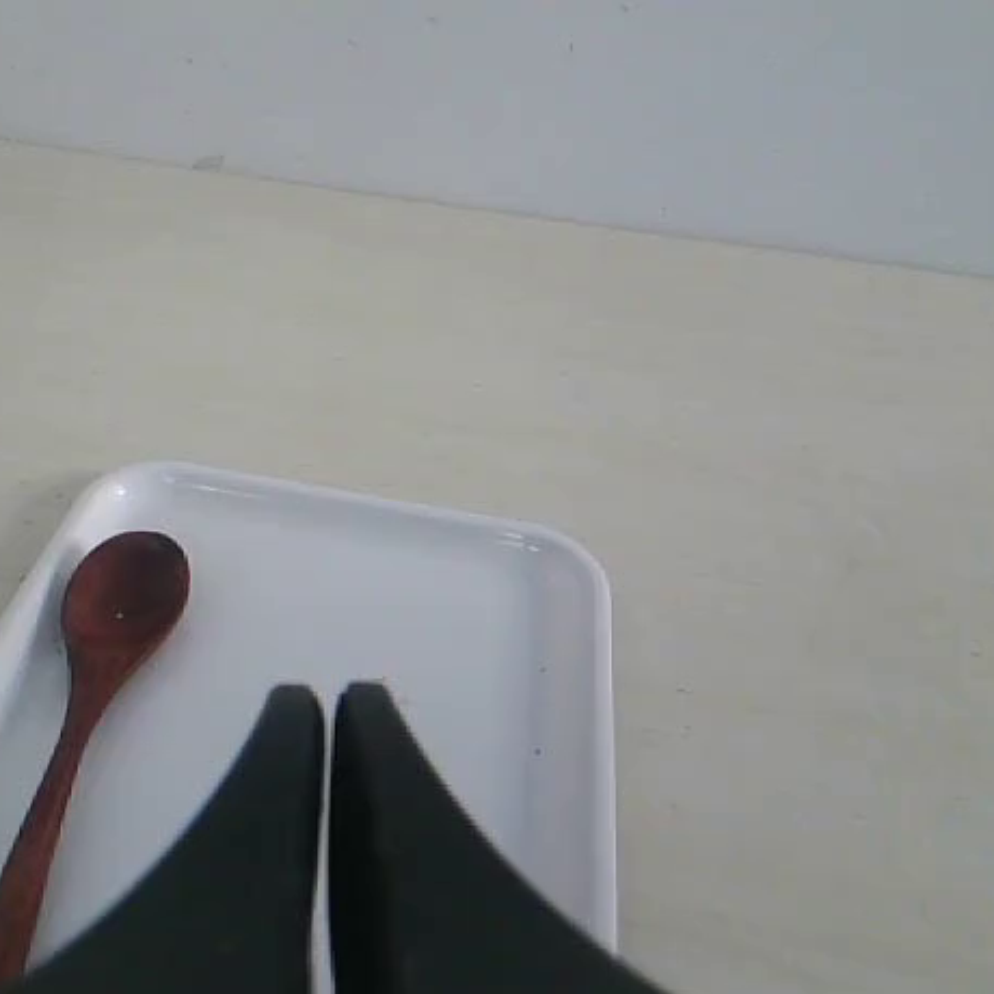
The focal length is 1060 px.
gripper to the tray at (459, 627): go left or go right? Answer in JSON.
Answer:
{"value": "right"}
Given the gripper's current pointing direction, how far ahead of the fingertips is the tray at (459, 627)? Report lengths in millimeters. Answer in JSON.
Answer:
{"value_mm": 232}
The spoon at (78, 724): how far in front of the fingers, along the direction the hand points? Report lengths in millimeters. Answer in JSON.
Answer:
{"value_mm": 176}
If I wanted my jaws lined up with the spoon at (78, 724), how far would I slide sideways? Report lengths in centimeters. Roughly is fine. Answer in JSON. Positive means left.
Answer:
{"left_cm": 8}
